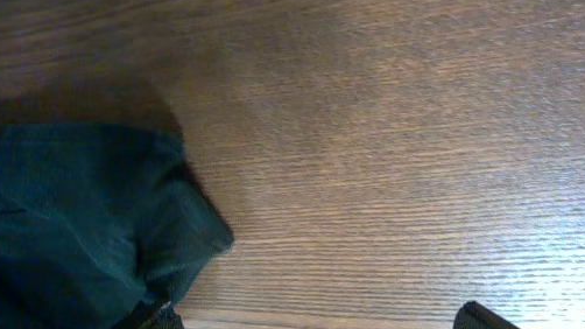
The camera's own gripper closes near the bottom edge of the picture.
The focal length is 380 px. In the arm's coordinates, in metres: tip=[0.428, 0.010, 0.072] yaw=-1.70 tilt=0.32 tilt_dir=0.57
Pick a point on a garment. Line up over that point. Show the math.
Garment: at (87, 232)
Where the gripper would land: (353, 229)
Gap right in the image: about -0.133 m
Gap up in the image: about -0.008 m
Image right, in the arm's axes = (cos(yaw), sin(yaw)) = (cos(-1.70), sin(-1.70)) = (-0.129, -0.992)
Image up, in the arm's axes = (-sin(yaw), cos(yaw)) = (0.992, -0.129)
Move = gap right * image right + gap up * image up = -0.133 * (-0.129, -0.992) + (-0.008) * (0.992, -0.129) = (0.009, 0.133) m
Goal = tip + move = (0.428, 0.010) + (0.009, 0.133) = (0.437, 0.143) m
Distance to move = sqrt(0.009^2 + 0.133^2) = 0.133 m
Lined up before the move (within 0.02 m)? 0.133 >= 0.02, so no
